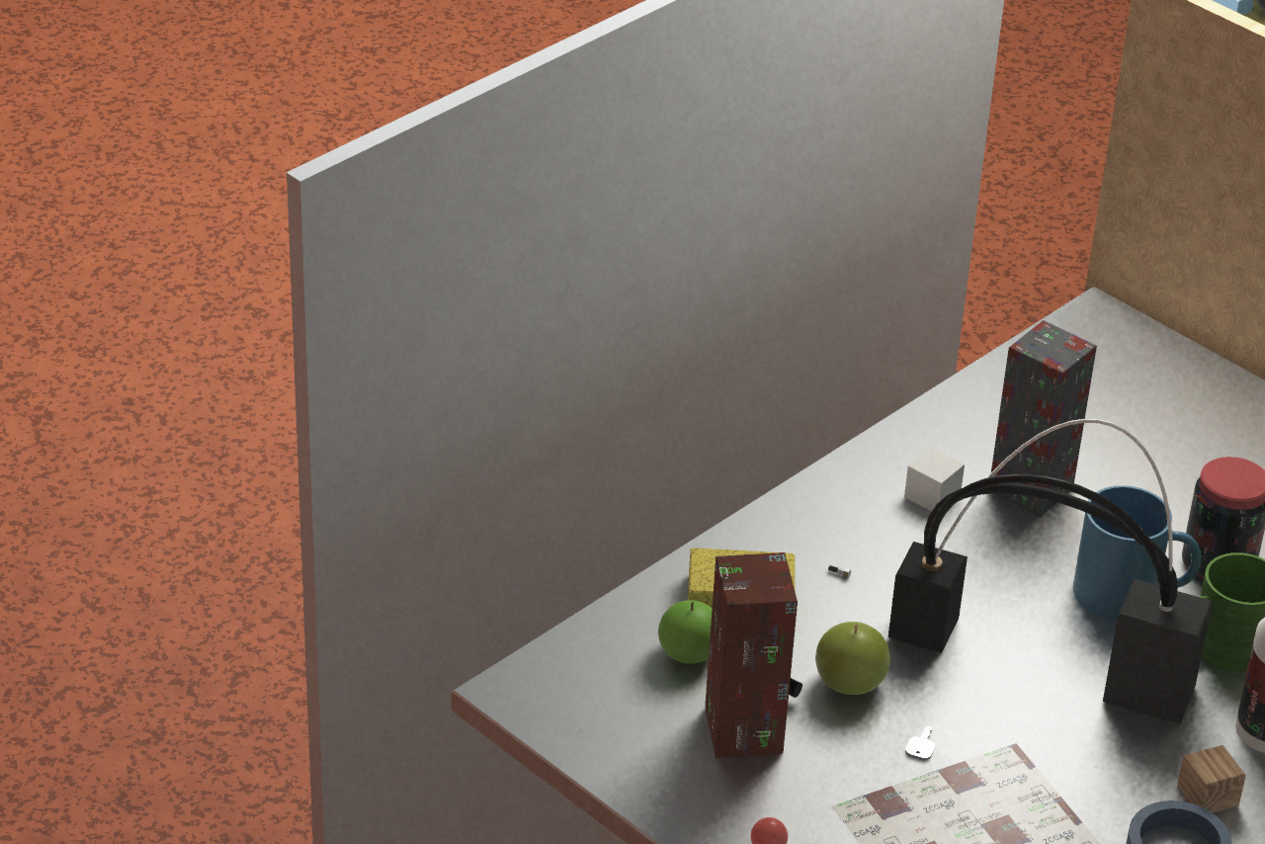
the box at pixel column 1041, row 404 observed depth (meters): 3.2
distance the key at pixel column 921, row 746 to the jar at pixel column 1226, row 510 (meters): 0.4
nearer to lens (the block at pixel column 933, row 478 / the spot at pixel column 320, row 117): block at pixel column 933, row 478
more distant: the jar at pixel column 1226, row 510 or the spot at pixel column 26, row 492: spot at pixel column 26, row 492
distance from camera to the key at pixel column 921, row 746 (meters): 3.0
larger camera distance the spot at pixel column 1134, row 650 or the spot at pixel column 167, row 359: spot at pixel column 167, row 359
